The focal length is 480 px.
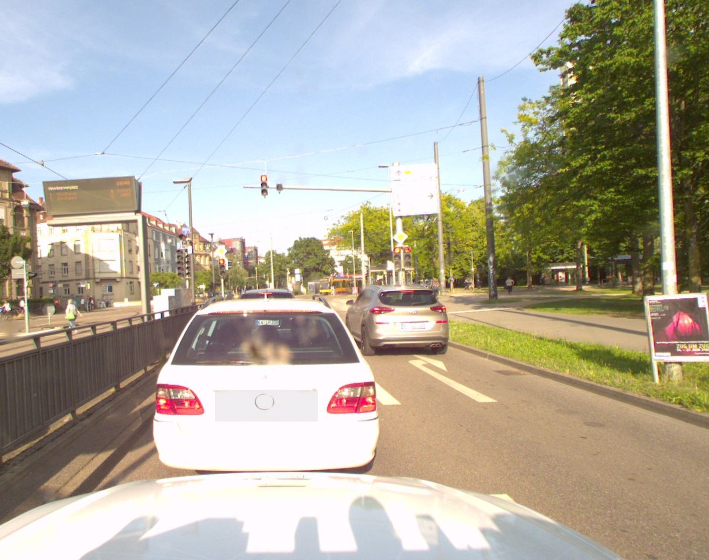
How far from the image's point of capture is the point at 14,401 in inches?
139

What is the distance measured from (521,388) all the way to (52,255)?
81800mm

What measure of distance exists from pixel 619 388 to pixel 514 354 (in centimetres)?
321

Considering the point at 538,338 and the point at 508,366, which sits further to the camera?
the point at 538,338

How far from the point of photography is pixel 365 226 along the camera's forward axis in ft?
227

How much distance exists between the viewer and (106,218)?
7960mm

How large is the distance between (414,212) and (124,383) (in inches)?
588

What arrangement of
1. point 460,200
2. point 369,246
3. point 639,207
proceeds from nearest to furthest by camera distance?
point 639,207 → point 460,200 → point 369,246

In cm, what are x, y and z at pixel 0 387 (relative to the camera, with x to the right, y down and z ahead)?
(-275, 83, 329)

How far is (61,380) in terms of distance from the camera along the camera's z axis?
14.4 ft

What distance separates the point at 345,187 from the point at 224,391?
55.7ft

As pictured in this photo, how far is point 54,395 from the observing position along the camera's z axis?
4.15 metres

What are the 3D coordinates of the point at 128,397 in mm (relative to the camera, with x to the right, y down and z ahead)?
(-3032, 1553, 5946)

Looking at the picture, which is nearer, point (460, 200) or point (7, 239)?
point (7, 239)

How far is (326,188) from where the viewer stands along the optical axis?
19.5 meters

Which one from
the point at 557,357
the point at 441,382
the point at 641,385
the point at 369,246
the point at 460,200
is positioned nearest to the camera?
the point at 641,385

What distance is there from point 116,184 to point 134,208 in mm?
492

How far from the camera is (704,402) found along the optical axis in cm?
614

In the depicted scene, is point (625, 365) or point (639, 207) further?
point (639, 207)

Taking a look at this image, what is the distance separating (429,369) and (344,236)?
63.0 meters

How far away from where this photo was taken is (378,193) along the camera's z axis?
19.8 m

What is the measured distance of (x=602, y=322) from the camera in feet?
49.8

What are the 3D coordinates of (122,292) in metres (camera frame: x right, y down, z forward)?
(-36.91, 1.92, 70.95)
